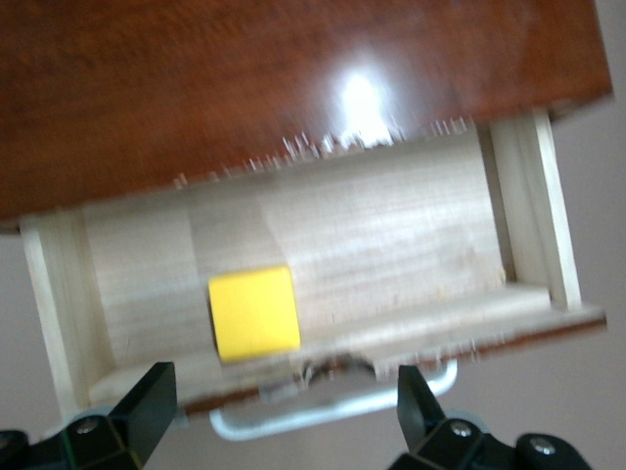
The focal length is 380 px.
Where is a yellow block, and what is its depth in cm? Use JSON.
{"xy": [252, 303], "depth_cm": 22.7}
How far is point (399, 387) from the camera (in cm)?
14.2
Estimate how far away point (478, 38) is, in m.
0.199
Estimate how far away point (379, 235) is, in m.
0.281
